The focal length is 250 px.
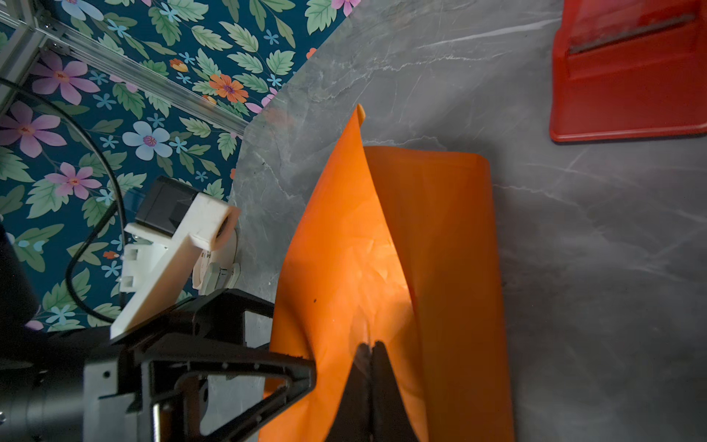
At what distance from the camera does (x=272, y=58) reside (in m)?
0.539

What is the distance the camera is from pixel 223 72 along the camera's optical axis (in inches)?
22.92

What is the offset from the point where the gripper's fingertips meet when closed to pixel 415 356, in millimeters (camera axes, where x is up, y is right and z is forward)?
(-2, 19, 3)

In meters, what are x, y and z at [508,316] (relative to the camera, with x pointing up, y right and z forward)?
(-0.055, 0.084, 0.145)

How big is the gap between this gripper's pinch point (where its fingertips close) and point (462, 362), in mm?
44

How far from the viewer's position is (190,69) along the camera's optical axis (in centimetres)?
58.4

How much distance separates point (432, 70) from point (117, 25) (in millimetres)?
667

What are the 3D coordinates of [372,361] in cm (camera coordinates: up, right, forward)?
(-4.6, 0.3, 8.3)

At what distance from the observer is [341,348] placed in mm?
126

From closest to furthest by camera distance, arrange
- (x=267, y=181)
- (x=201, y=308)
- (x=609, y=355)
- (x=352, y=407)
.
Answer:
(x=352, y=407) < (x=609, y=355) < (x=201, y=308) < (x=267, y=181)

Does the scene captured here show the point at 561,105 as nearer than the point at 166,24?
Yes

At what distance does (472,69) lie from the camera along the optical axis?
0.683ft

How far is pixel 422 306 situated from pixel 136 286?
0.175 meters

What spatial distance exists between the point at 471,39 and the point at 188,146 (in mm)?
723

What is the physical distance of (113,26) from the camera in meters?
0.506

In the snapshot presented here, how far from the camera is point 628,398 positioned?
0.107 metres

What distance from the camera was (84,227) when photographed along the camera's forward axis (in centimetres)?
51.0

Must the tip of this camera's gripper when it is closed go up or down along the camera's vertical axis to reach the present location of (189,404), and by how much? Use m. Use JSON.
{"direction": "down", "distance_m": 0.038}

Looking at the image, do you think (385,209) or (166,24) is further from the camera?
(166,24)

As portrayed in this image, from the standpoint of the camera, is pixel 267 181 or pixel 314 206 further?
pixel 267 181

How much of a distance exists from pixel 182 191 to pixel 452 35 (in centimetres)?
25.8

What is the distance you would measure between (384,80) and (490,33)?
0.389 feet

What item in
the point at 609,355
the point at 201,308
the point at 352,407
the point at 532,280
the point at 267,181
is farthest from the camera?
the point at 267,181

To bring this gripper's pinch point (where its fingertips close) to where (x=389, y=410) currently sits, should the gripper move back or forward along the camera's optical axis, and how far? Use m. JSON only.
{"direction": "back", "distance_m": 0.032}

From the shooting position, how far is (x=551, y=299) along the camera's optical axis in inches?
5.26

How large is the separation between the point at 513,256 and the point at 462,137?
0.095 metres

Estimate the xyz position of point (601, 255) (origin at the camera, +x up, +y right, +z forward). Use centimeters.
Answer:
(-1.9, 11.9, 12.4)
